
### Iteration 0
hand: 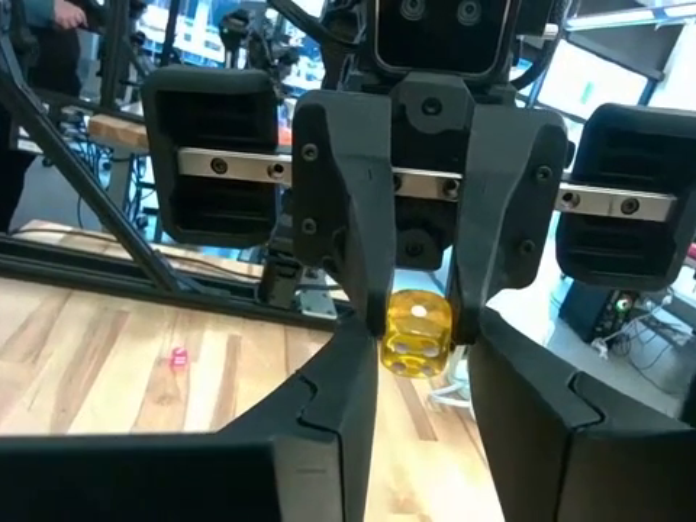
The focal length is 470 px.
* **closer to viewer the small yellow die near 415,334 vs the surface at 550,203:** small yellow die near 415,334

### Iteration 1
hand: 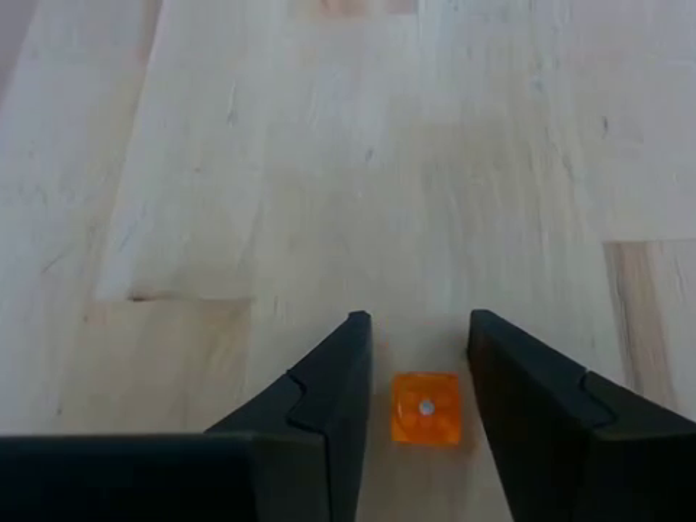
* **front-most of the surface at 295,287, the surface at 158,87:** surface at 295,287
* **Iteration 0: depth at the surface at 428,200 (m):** 0.16
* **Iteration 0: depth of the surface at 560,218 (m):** 0.17
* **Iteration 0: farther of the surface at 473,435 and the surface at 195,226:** surface at 473,435
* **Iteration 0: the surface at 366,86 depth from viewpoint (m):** 0.16
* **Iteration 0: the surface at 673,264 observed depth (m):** 0.15
